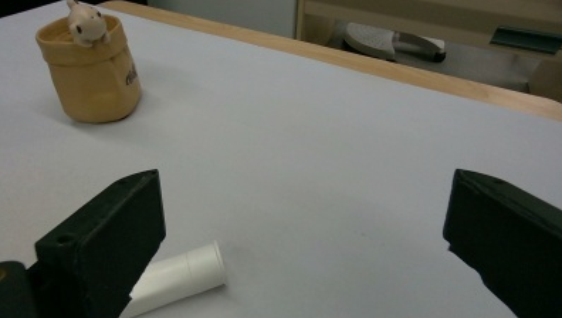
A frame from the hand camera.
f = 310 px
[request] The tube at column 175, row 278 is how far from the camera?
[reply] around 17.1 cm
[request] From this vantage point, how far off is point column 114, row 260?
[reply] around 6.7 cm
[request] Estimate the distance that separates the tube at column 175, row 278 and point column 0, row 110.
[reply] around 28.4 cm
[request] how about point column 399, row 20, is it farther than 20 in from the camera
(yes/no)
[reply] yes
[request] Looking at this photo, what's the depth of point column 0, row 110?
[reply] around 30.2 cm
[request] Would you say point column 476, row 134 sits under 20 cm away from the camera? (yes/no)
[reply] no
